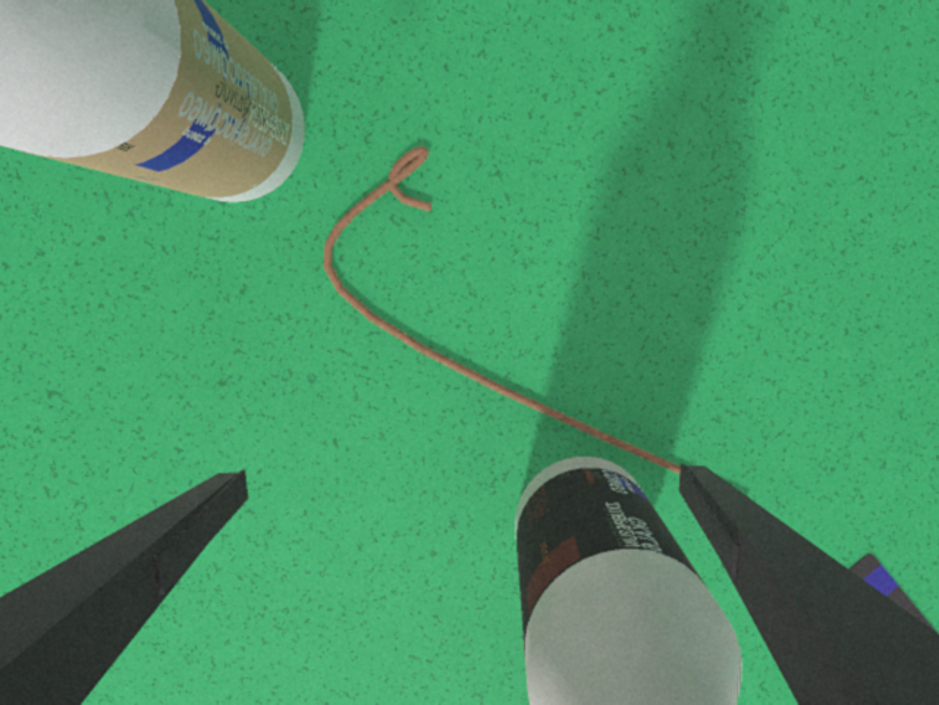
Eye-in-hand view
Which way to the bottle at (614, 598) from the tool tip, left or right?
Going by the photo, right.

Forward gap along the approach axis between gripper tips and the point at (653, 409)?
Roughly 10.8 cm ahead of the tips.

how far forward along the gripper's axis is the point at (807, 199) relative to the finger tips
About 11.8 cm.

